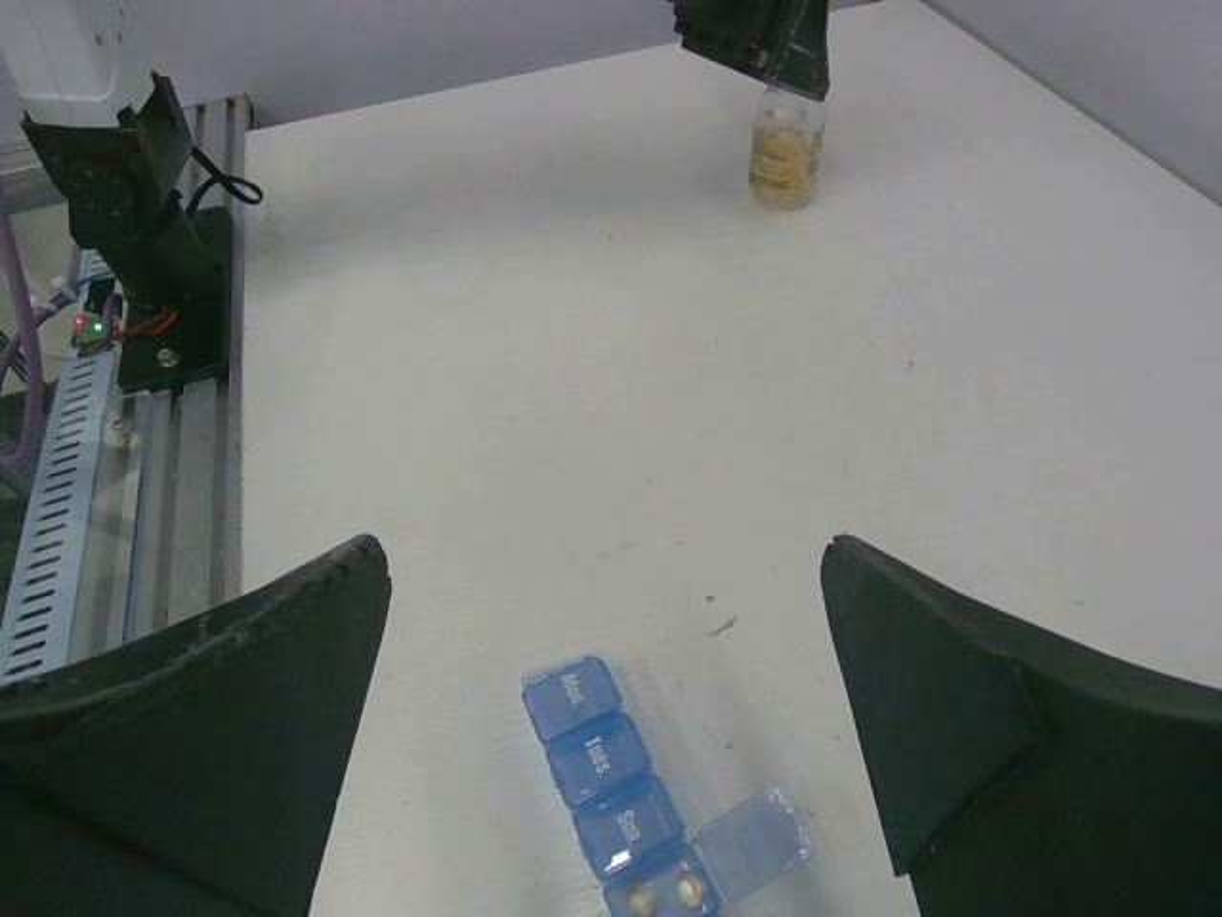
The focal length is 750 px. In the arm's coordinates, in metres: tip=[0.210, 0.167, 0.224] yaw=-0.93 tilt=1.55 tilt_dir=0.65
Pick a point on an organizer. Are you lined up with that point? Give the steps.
Organizer: at (608, 765)
Spot straight below the gripper: (638, 797)
Error right in the image ≈ -0.012 m
Error up in the image ≈ 0.012 m
Image right, in the arm's axes = (cos(yaw), sin(yaw)) = (cos(-0.93), sin(-0.93)) = (0.598, -0.802)
Image up, in the arm's axes = (-sin(yaw), cos(yaw)) = (0.802, 0.598)
Move = error right × image right + error up × image up = -0.012 × (0.598, -0.802) + 0.012 × (0.802, 0.598) = (0.002, 0.017) m
Target = tip + move = (0.210, 0.167) + (0.002, 0.017) = (0.212, 0.184) m
Distance to move = √(0.002² + 0.017²) = 0.017 m
Lined up (within 0.02 m)? 0.017 < 0.02, so yes
